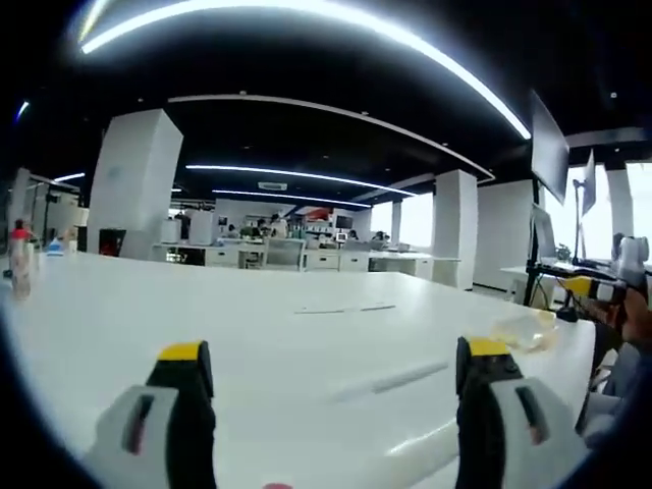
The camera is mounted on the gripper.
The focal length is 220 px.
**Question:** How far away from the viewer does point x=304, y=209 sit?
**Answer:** It's roughly 5.452 m from the lens.

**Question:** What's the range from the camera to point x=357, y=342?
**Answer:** It's roughly 0.369 m from the lens.

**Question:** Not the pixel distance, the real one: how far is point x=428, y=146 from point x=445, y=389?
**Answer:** Around 4.118 m.

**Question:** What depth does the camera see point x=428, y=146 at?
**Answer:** That's 3.393 m.

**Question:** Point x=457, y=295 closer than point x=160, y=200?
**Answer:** Yes.

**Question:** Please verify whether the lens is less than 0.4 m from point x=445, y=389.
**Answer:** Yes.

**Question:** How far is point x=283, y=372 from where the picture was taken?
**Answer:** Estimated at 0.257 m.

